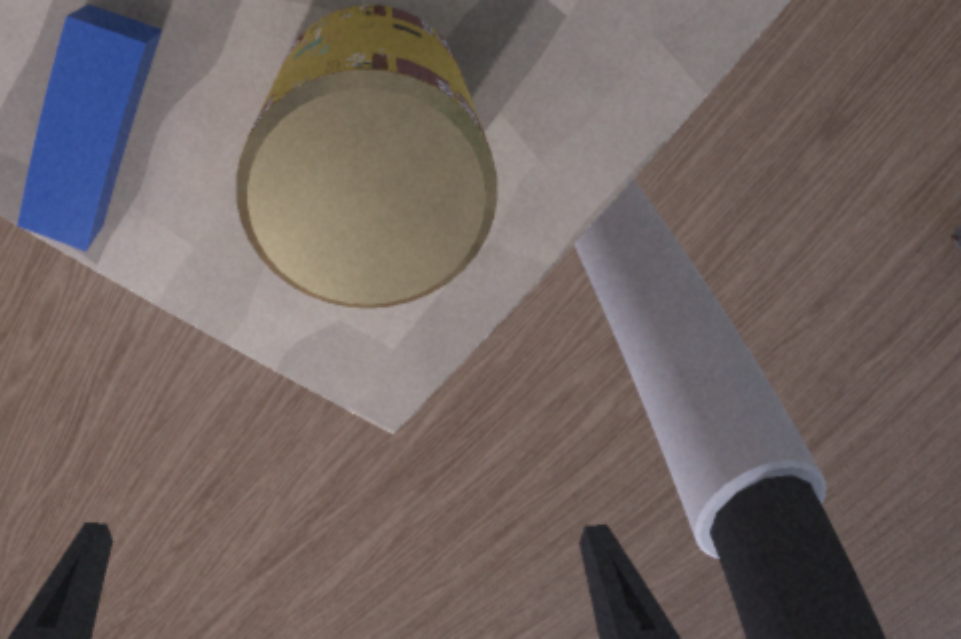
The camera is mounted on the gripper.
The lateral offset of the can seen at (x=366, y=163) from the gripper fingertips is 0.4 centimeters to the right.
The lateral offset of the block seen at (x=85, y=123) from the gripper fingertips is 10.6 centimeters to the left.
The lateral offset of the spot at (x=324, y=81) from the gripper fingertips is 0.6 centimeters to the left.
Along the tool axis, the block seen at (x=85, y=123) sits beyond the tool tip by 20.5 centimeters.
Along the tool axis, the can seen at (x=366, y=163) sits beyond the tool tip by 11.7 centimeters.
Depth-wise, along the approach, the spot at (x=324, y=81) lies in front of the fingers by 12.1 centimeters.
